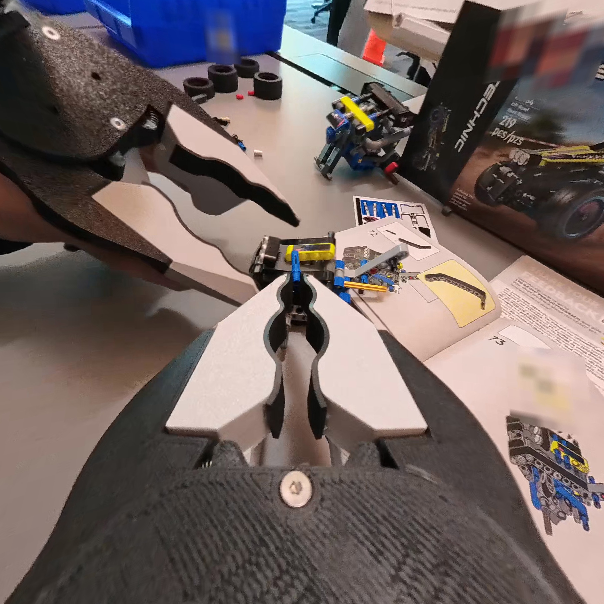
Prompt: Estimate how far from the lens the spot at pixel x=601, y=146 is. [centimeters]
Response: approximately 19.6 centimetres

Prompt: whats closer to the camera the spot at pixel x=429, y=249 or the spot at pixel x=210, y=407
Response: the spot at pixel x=210, y=407

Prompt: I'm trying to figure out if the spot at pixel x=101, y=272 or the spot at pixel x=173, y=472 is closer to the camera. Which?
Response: the spot at pixel x=173, y=472

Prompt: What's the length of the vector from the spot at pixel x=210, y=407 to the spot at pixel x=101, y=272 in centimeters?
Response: approximately 19.2 centimetres

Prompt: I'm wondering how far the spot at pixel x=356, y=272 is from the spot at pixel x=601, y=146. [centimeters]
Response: approximately 19.5 centimetres

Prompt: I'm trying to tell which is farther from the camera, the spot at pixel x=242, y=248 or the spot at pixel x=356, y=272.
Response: the spot at pixel x=242, y=248

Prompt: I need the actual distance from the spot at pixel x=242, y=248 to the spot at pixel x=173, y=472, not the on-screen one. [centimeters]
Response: approximately 19.7 centimetres

